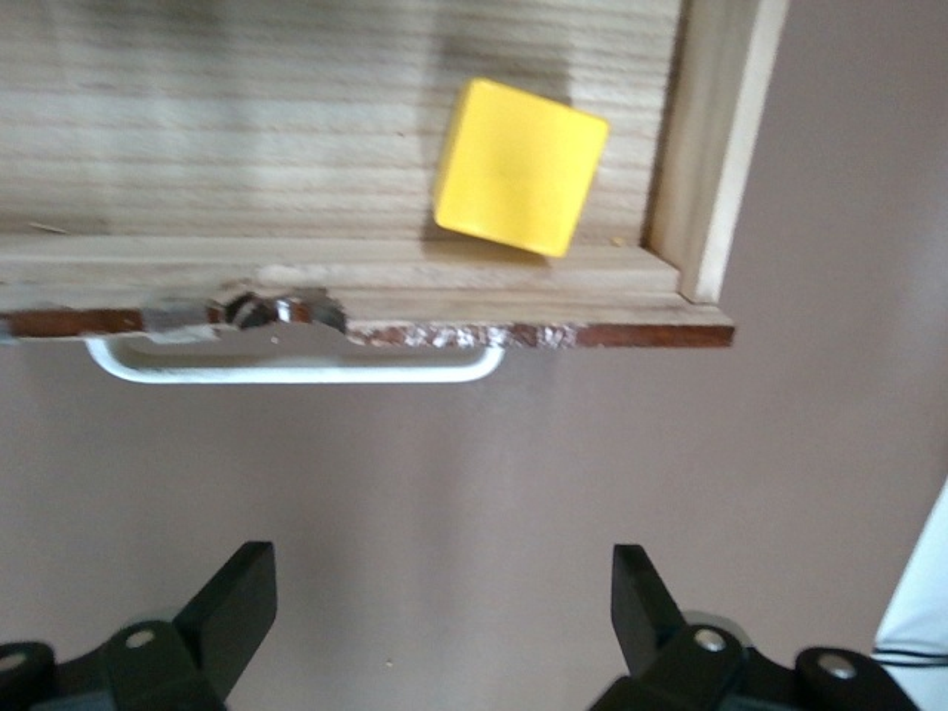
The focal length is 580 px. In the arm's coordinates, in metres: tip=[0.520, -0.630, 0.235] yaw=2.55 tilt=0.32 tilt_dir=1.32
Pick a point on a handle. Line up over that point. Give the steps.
Handle: pixel (442, 366)
Spot straight below the gripper: (421, 320)
Offset right in the picture ≈ 0.007 m
Offset up in the picture ≈ 0.025 m (as if seen from straight overhead; perspective puts the point's pixel below the landing spot)
Picture right, in the arm's axes = (cos(yaw), sin(yaw)) = (cos(2.55), sin(2.55)) = (-0.830, 0.558)
Picture up, in the arm's axes = (-sin(yaw), cos(yaw)) = (-0.558, -0.830)
Move = offset right * picture right + offset up * picture up = 0.007 * (-0.830, 0.558) + 0.025 * (-0.558, -0.830) = (-0.020, -0.017) m
New position = tip + move = (0.520, -0.630) + (-0.020, -0.017) = (0.500, -0.647) m
Length of the move = sqrt((-0.020)^2 + (-0.017)^2) = 0.026 m
Lined up before the move (within 0.02 m)? 0.026 >= 0.02, so no
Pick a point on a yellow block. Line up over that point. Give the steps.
Yellow block: pixel (522, 154)
Spot straight below the gripper: (421, 320)
Offset right in the picture ≈ 0.037 m
Offset up in the picture ≈ 0.112 m
Picture right, in the arm's axes = (cos(yaw), sin(yaw)) = (cos(2.55), sin(2.55)) = (-0.830, 0.558)
Picture up, in the arm's axes = (-sin(yaw), cos(yaw)) = (-0.558, -0.830)
Move = offset right * picture right + offset up * picture up = 0.037 * (-0.830, 0.558) + 0.112 * (-0.558, -0.830) = (-0.093, -0.072) m
New position = tip + move = (0.520, -0.630) + (-0.093, -0.072) = (0.427, -0.702) m
Length of the move = sqrt((-0.093)^2 + (-0.072)^2) = 0.118 m
Lined up before the move (within 0.02 m)? 0.118 >= 0.02, so no
